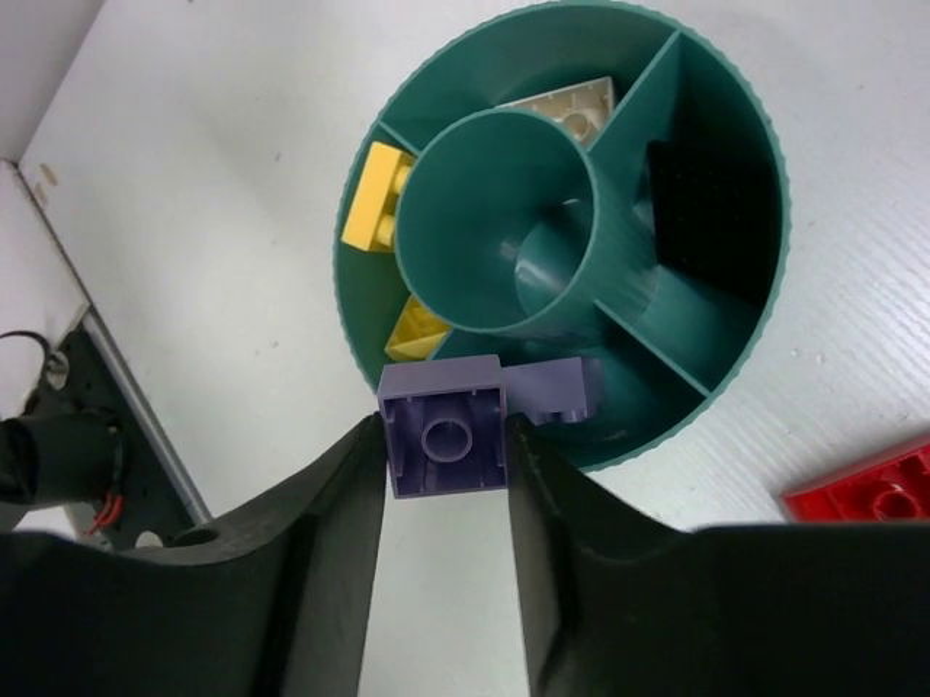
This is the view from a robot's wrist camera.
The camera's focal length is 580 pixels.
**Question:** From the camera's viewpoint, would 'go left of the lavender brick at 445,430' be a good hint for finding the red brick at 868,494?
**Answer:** no

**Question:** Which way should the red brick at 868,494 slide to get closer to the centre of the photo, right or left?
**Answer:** left

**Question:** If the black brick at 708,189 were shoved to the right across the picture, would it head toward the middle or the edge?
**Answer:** the edge

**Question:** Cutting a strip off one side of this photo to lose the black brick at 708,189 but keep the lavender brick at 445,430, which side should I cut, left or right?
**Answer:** right

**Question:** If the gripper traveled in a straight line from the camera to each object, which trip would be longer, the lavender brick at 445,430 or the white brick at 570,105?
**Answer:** the white brick

